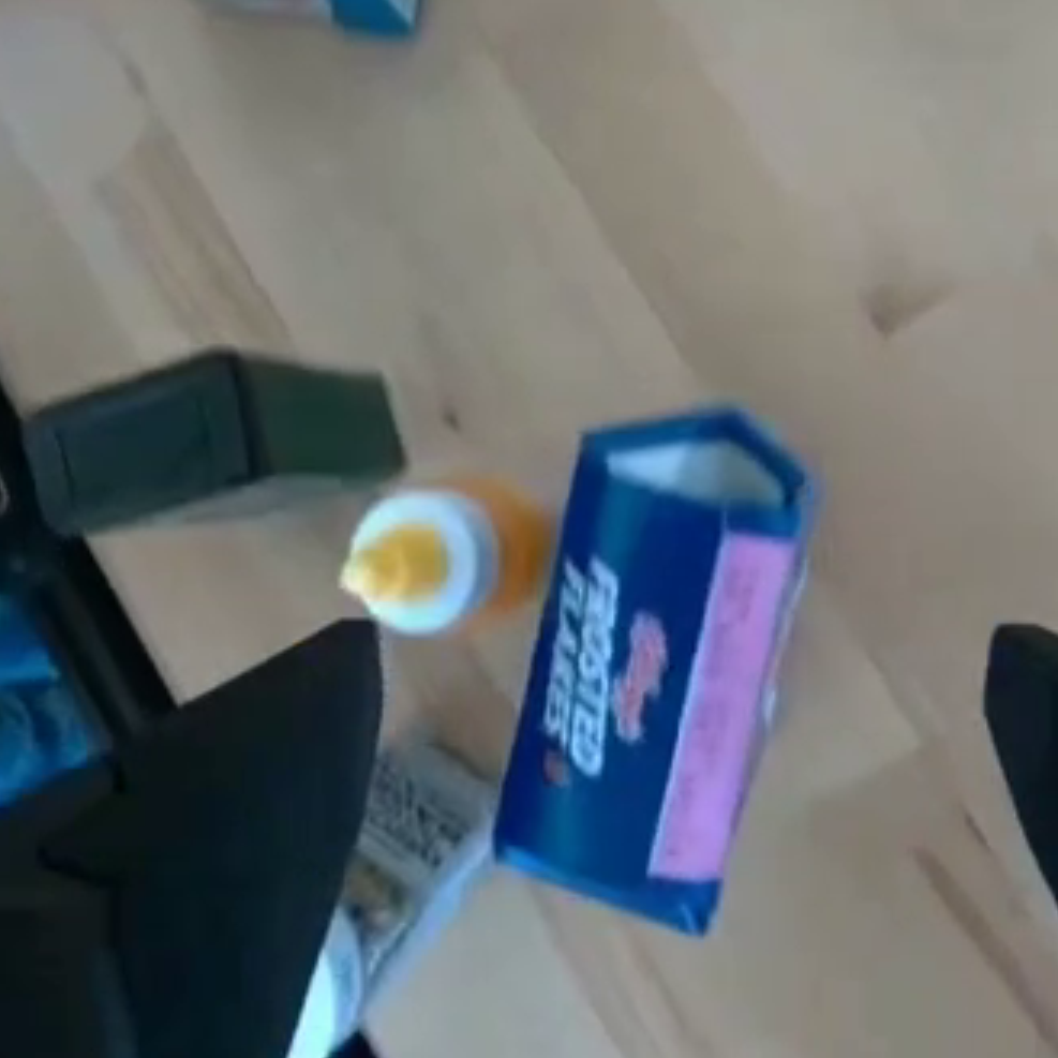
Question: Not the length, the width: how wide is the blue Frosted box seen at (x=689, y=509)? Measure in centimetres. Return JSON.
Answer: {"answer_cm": 3.7}

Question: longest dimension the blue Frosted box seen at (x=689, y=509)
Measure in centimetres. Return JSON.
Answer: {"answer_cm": 7.8}

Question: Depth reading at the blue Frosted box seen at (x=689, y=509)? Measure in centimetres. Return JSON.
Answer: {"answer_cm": 15.5}

